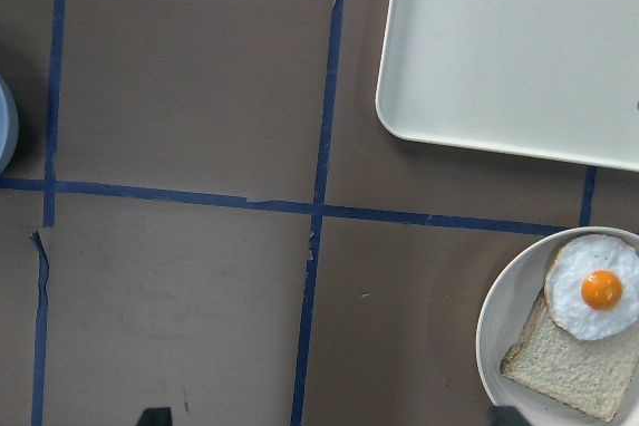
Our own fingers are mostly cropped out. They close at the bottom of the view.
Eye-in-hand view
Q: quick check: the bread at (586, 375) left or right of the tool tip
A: The lateral correction needed for the bread at (586, 375) is to the right.
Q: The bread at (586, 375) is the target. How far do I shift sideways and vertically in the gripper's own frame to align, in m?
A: To line the gripper up with the bread at (586, 375) in its own frame, it should move 0.253 m right and 0.100 m down.
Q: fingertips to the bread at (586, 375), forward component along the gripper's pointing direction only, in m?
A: Along the tool axis, the bread at (586, 375) sits beyond the tool tip by 0.291 m.
